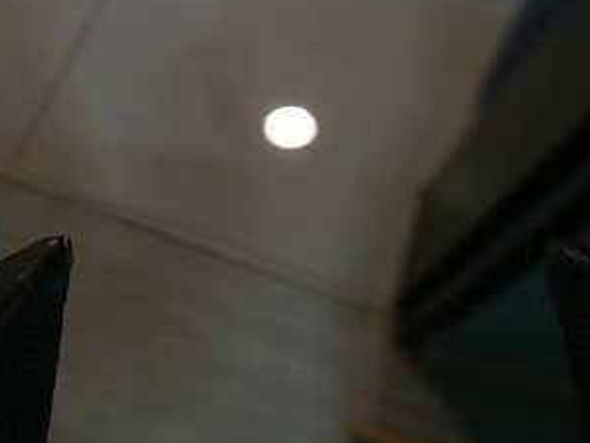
What's the distance from my viewpoint to point 94,95 in m? A rough figure will do. Answer in JSON.
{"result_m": 0.91}
For this image, determine the depth of point 244,252. Use m. A rough figure will do. Answer in JSON.
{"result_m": 0.87}
Is point 581,349 or is point 165,267 the farther one from the camera? Answer in JSON.
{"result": "point 165,267"}
Along the viewing direction, how far away is point 583,364 in m? A rough figure will do. Answer in JSON.
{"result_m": 0.11}
How far away from the viewer does point 317,242 sit in m? A rough figure will do. Answer in JSON.
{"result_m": 0.89}
From where this photo was taken, how far away is point 264,109 in m? A rough figure will do. Answer in JSON.
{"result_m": 0.94}
